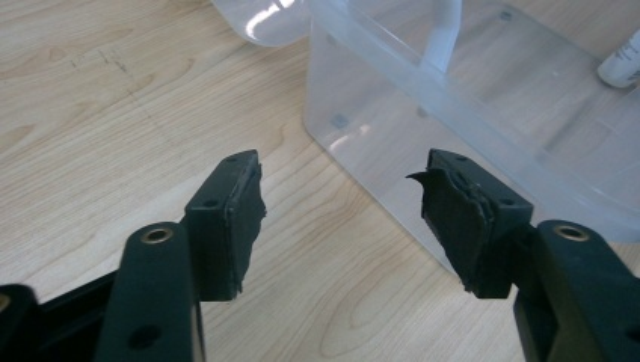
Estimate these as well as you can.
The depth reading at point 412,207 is 19.6 centimetres.
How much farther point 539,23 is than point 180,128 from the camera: 12.9 centimetres.
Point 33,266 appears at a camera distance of 17.1 centimetres.
